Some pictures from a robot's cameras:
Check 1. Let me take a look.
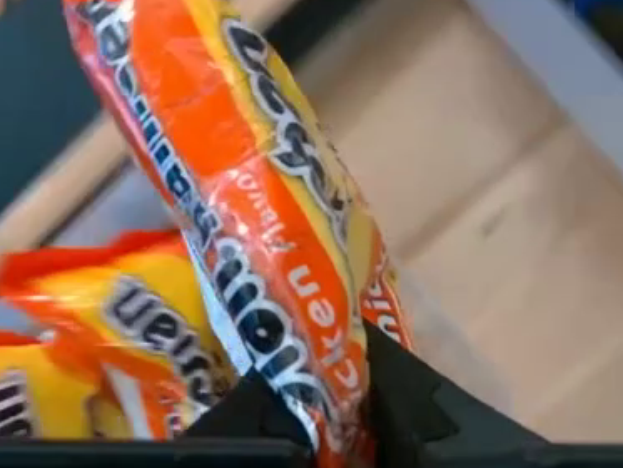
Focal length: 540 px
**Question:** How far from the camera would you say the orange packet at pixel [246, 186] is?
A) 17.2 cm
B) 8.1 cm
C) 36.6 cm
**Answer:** B)

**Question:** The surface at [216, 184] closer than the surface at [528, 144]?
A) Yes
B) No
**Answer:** A)

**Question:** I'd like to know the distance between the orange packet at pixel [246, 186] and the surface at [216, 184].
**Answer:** 0.5 cm

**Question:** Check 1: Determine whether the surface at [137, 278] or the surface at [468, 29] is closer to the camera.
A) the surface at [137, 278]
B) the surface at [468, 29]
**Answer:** A)

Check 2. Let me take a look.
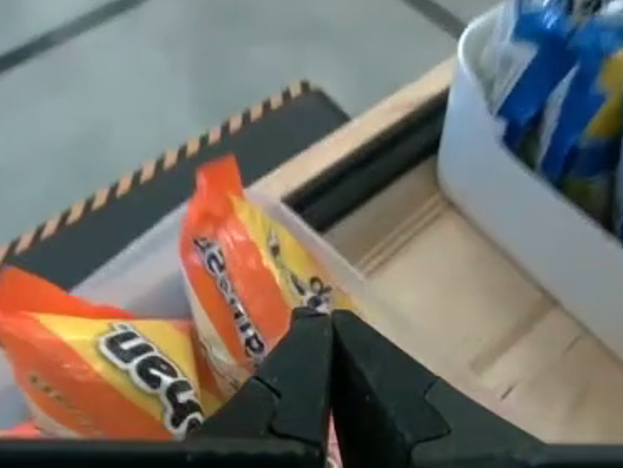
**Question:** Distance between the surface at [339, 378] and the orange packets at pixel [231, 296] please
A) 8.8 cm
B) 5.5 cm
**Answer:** B)

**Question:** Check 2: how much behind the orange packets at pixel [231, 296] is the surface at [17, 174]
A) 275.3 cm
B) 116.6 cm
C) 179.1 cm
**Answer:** B)

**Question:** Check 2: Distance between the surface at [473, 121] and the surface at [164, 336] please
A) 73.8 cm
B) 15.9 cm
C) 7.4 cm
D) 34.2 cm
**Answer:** B)

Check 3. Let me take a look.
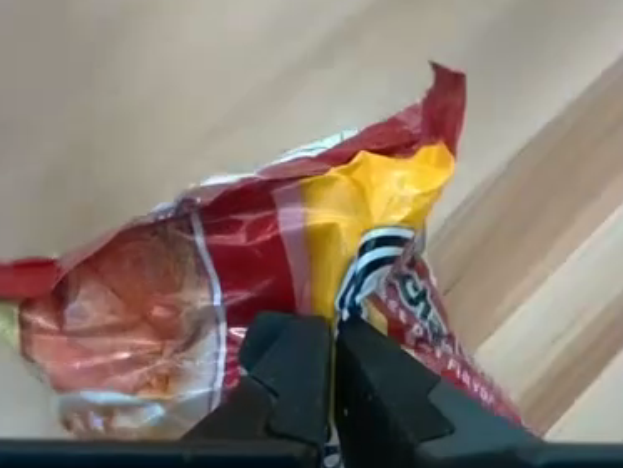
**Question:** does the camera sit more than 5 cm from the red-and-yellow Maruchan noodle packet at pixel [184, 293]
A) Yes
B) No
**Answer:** A)

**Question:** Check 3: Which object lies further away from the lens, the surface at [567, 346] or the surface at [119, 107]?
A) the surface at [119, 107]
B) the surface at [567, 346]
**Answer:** B)

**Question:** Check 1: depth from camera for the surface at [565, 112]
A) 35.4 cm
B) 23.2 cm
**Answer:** B)

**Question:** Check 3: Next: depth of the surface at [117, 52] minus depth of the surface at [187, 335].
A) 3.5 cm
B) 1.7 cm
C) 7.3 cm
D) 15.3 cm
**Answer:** A)

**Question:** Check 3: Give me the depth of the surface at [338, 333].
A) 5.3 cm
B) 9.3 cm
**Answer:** B)

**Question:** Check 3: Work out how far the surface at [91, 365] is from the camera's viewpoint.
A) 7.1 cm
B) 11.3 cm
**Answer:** B)

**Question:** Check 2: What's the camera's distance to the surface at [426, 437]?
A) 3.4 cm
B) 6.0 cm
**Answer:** B)

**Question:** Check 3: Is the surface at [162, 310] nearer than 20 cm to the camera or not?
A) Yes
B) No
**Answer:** A)

